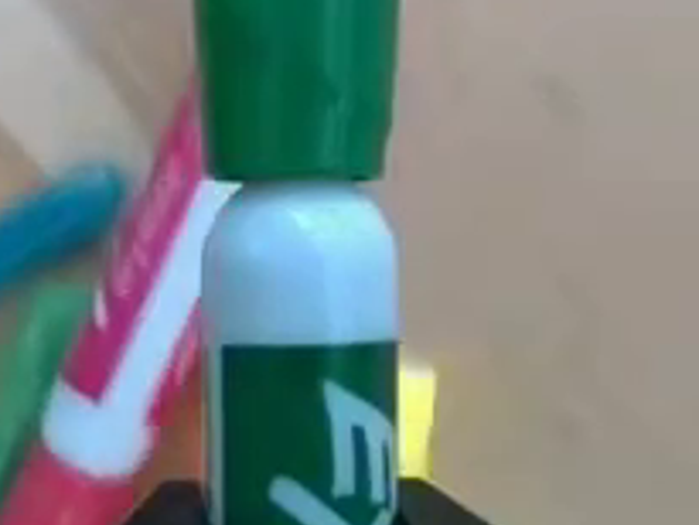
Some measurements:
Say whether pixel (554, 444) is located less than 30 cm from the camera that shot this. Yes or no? Yes.
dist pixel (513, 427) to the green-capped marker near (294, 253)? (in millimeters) approx 74 mm
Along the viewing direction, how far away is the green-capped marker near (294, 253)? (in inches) 3.6 in or so.
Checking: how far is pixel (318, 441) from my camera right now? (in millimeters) Maybe 90 mm.
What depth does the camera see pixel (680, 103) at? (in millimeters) Close to 153 mm.
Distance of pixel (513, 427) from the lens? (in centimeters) Roughly 15.6 cm.
